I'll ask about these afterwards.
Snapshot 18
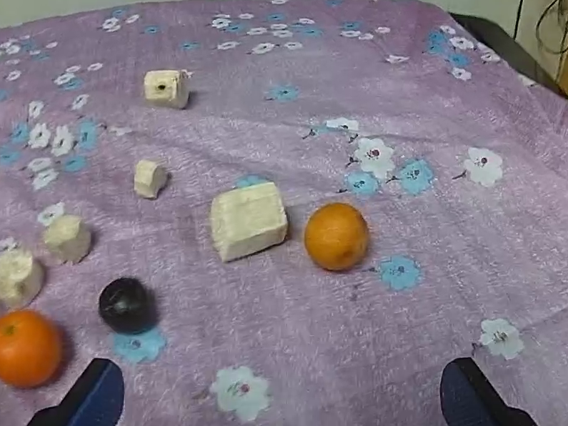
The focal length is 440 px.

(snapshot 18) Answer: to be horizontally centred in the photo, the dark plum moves right.
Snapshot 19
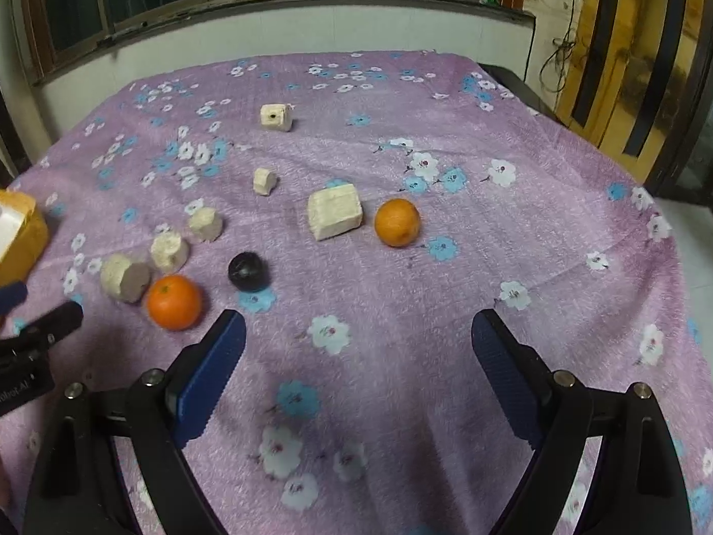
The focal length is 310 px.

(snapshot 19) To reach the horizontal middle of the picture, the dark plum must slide right.
